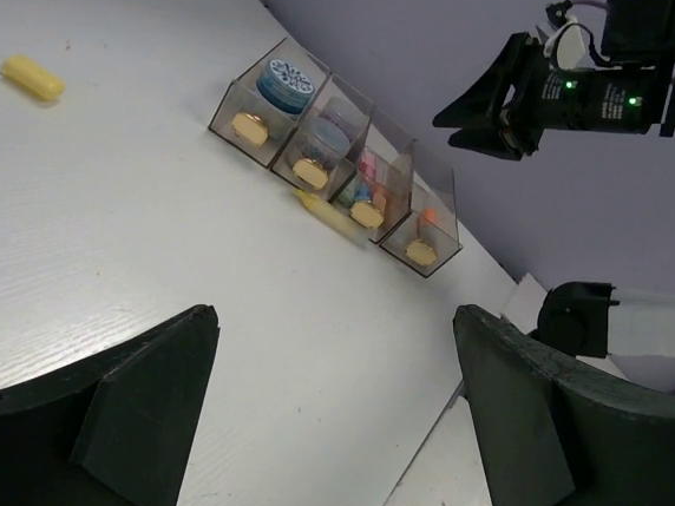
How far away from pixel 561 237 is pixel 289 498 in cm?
62.1

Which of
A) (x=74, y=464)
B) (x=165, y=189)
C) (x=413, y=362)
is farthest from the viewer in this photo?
(x=413, y=362)

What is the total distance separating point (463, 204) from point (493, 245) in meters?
0.090

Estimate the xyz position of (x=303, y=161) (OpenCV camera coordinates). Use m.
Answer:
(-0.036, -0.099, 0.502)

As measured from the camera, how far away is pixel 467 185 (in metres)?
0.798

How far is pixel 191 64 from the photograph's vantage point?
0.574 metres

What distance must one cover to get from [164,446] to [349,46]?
851mm

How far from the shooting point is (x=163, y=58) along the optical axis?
1.789ft

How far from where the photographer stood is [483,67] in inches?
28.96

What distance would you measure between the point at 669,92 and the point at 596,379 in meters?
0.410

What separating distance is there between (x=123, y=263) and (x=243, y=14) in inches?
23.32

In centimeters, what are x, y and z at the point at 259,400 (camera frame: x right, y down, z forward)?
(-5.7, 10.7, 33.4)

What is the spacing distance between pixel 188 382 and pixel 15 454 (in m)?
0.062

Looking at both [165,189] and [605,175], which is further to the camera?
[605,175]

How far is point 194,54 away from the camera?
59.0 cm

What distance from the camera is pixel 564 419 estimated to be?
0.071 m

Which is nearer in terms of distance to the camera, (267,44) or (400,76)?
(267,44)

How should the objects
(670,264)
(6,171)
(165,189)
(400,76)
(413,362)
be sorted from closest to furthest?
(6,171) < (165,189) < (413,362) < (670,264) < (400,76)

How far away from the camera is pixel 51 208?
1.098 ft

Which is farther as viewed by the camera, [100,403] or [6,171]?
[6,171]

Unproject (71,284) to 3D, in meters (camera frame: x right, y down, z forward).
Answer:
(-0.175, 0.021, 0.307)

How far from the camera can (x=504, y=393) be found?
10.0cm

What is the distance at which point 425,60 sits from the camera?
0.781 metres
